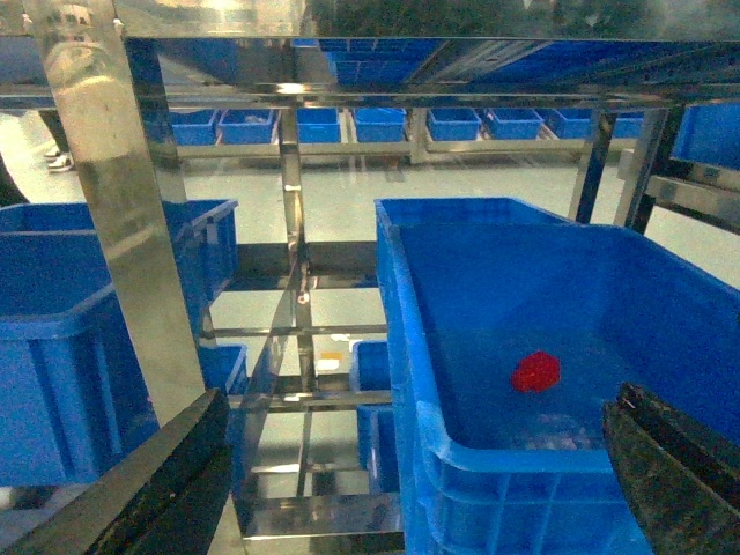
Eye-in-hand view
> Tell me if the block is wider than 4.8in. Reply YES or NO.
NO
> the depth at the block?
22.0in
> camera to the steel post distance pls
9.5in
